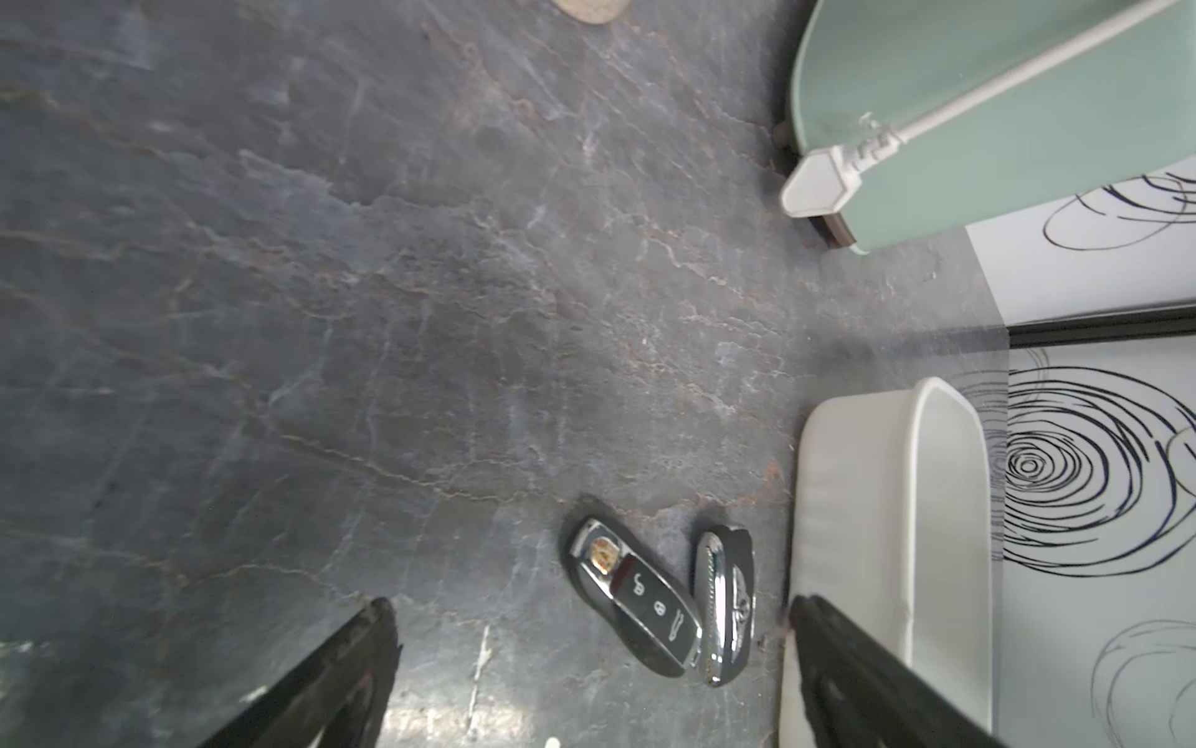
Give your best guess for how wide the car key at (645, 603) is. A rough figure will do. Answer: about 3 cm
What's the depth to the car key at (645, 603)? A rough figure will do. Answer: about 16 cm
